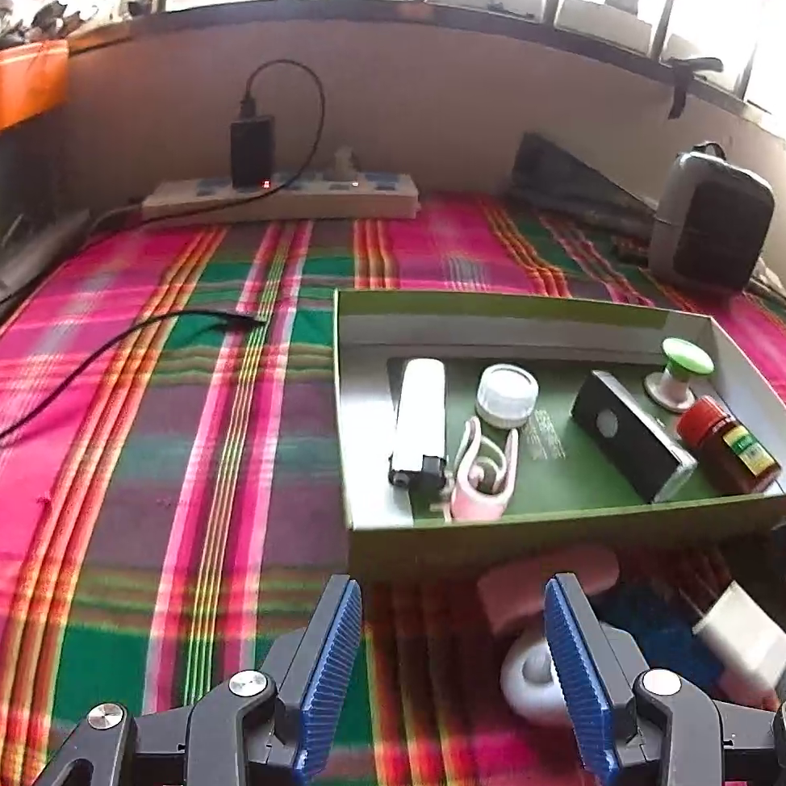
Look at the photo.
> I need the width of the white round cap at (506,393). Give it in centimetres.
2.7 cm
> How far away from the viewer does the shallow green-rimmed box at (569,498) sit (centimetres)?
21.0 cm
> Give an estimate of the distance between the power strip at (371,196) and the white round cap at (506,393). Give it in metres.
0.280 m
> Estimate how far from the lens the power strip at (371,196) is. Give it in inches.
15.5 in
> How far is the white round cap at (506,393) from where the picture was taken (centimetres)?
22.5 cm
